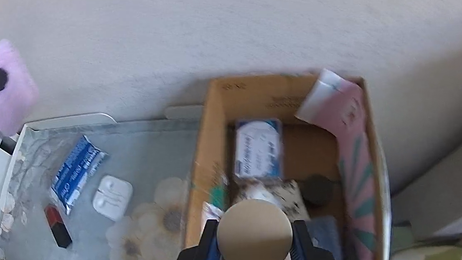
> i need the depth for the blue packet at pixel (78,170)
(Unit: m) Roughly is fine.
Roughly 0.34 m.
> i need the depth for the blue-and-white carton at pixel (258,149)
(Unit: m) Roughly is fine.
Roughly 0.30 m.
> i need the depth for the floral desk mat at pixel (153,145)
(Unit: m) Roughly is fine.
Roughly 0.36 m.
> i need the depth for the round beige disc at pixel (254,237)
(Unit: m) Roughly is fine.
Roughly 0.11 m.
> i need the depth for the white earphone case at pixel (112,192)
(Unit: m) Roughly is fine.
Roughly 0.33 m.
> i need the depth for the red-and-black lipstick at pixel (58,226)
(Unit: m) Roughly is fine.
Roughly 0.31 m.
